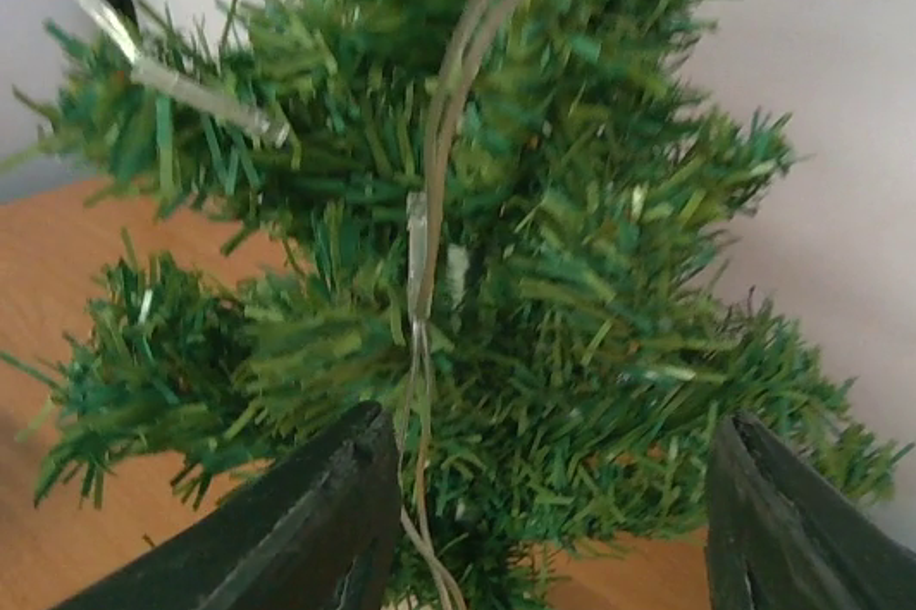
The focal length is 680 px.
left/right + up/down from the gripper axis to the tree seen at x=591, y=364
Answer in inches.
Right: 0.3 inches, down: 1.0 inches.

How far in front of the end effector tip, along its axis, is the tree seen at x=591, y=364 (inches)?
1.8 inches.

